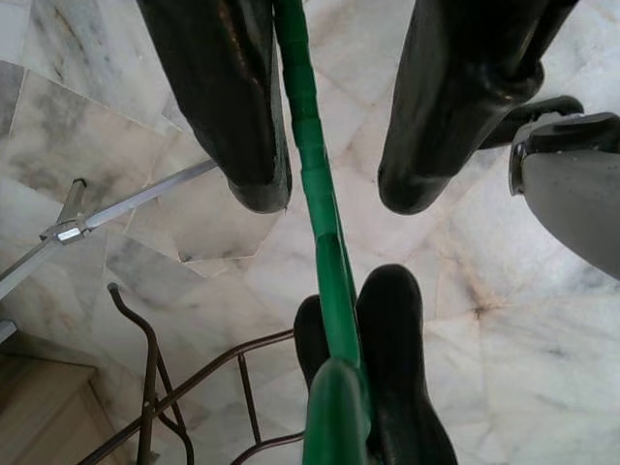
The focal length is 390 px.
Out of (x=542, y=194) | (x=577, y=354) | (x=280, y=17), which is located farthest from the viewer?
(x=577, y=354)

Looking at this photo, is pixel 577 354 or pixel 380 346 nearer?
pixel 380 346

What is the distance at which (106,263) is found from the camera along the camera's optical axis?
1041 mm

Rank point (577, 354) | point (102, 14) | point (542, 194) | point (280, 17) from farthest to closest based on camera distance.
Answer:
point (577, 354) > point (102, 14) > point (542, 194) > point (280, 17)

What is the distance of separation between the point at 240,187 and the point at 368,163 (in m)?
0.719

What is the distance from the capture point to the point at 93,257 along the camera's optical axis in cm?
103.9

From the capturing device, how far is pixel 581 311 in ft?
2.769

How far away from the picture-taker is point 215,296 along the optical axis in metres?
1.019

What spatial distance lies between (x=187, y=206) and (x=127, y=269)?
0.290 m

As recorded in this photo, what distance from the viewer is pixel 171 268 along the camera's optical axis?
1.002 metres

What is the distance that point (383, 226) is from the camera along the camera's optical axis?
2.732 ft

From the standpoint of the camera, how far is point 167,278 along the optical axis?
102.0cm

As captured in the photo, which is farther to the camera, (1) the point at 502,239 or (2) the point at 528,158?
(1) the point at 502,239

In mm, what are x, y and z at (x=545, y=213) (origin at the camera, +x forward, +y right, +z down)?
(299, 183, -19)

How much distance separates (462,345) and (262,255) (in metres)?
0.540

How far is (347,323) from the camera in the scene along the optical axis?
80 mm

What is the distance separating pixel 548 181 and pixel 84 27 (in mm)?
873

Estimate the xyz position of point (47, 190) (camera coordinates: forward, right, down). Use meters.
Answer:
(0.971, -0.666, -0.121)

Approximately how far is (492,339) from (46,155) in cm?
116.1

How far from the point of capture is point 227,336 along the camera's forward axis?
1.083 meters

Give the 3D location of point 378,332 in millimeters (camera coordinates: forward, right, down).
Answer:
(92, 16, 22)

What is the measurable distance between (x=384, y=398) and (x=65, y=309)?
4.378ft

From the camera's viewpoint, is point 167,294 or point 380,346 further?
point 167,294
